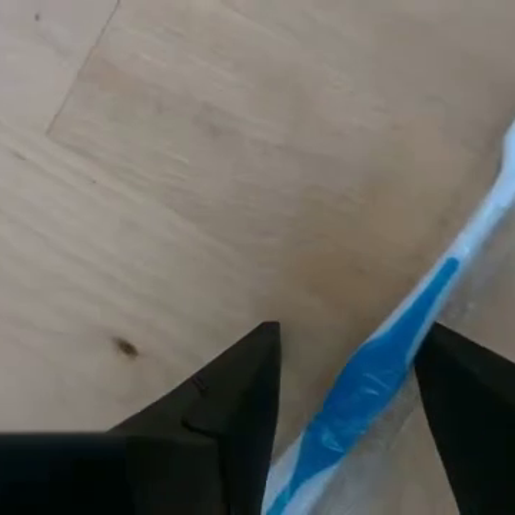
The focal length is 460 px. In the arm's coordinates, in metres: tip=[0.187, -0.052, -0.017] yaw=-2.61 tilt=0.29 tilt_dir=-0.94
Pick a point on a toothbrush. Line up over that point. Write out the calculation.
Toothbrush: at (444, 286)
Spot straight below the gripper: (347, 336)
Gap right in the picture ≈ 0.021 m
Gap up in the picture ≈ 0.013 m
Picture right, in the arm's axes = (cos(yaw), sin(yaw)) = (cos(-2.61), sin(-2.61)) = (-0.862, -0.507)
Picture up, in the arm's axes = (-sin(yaw), cos(yaw)) = (0.507, -0.862)
Move = gap right × picture right + gap up × picture up = 0.021 × (-0.862, -0.507) + 0.013 × (0.507, -0.862) = (-0.012, -0.022) m
Goal = tip + move = (0.187, -0.052) + (-0.012, -0.022) = (0.175, -0.074) m
Length of the move = √((-0.012)² + (-0.022)²) = 0.025 m
Lined up already (within 0.02 m)? 0.025 ≥ 0.02, so no
